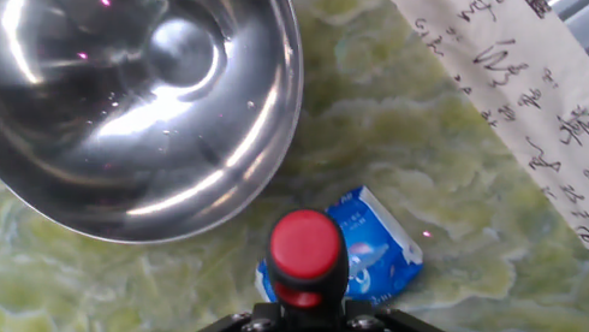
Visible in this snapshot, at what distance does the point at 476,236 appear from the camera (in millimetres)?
526

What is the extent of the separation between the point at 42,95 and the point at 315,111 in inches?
9.15

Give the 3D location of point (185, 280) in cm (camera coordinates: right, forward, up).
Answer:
(-11.7, 59.4, -12.4)

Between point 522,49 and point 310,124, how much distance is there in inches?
7.91

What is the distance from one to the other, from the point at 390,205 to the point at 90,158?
276mm

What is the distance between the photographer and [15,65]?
1.419 feet

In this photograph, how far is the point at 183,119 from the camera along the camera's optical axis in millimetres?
513

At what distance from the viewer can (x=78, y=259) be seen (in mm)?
609

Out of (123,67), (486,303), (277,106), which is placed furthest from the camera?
(486,303)

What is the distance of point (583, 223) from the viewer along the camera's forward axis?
1.641 feet

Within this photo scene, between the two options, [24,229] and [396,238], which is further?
[24,229]

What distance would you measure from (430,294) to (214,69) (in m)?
0.311

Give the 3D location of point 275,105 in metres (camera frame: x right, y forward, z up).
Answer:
(-0.015, 0.425, 0.048)

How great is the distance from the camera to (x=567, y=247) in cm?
51.3

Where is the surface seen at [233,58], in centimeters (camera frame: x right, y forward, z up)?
(-5.6, 50.2, 9.9)

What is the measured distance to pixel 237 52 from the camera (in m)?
0.495

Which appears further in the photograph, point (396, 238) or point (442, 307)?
point (442, 307)

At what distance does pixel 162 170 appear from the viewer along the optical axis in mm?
470

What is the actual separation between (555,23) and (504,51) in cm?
5.9

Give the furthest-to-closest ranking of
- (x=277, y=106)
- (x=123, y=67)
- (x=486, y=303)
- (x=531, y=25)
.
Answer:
(x=486, y=303)
(x=123, y=67)
(x=531, y=25)
(x=277, y=106)

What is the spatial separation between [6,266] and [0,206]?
0.070 m

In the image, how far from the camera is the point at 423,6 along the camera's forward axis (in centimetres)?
47.4

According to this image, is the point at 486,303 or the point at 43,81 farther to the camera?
the point at 486,303
